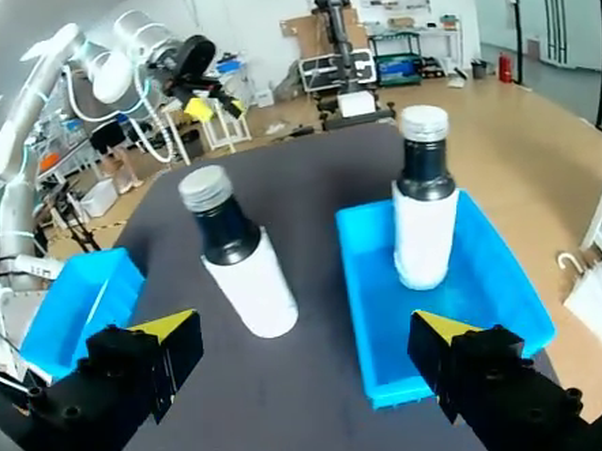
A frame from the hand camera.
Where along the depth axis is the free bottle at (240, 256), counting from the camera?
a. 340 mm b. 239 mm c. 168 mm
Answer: b
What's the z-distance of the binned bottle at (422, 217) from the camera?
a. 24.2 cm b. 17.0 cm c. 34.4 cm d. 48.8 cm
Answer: a
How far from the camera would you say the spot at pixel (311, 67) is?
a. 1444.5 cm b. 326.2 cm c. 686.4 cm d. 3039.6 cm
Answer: b
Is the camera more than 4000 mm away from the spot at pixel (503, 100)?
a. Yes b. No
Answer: b
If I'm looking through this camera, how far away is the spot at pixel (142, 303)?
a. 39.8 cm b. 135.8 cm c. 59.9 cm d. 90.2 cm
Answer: a
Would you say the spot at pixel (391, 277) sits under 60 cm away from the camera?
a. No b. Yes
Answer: b
